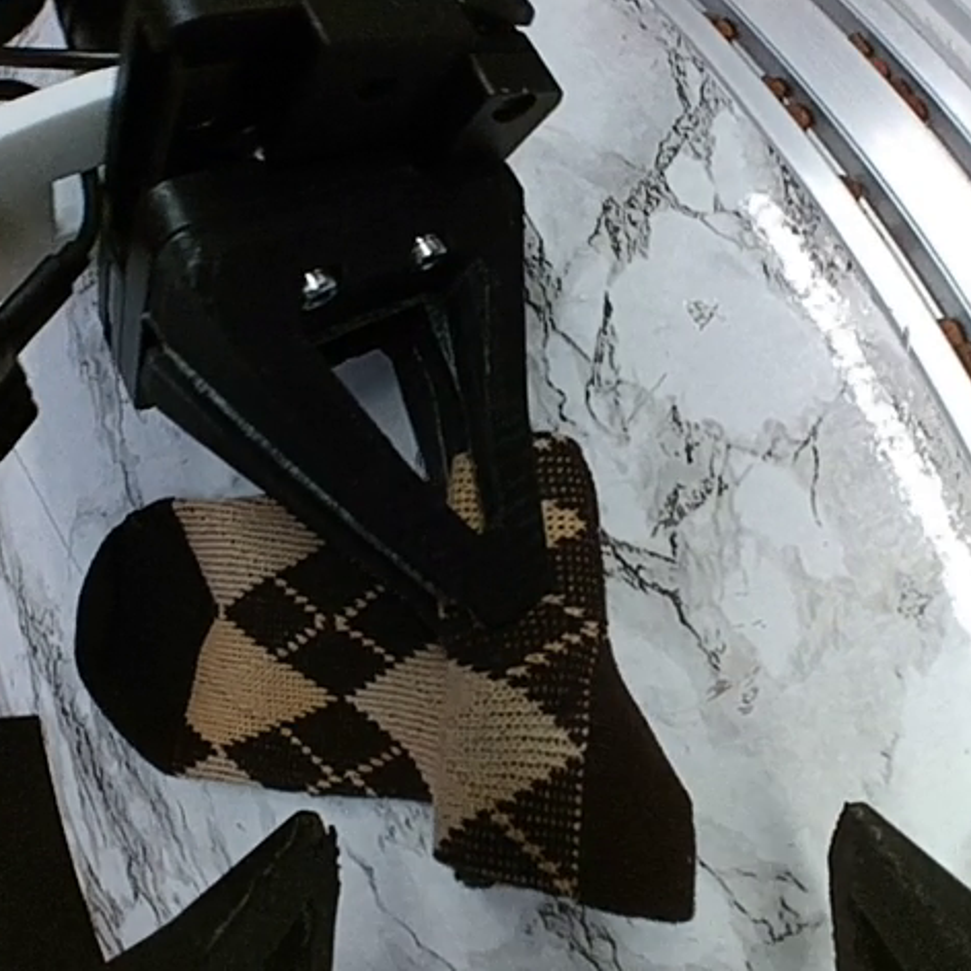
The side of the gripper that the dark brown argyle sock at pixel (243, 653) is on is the left.
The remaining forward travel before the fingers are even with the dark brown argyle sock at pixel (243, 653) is six centimetres.
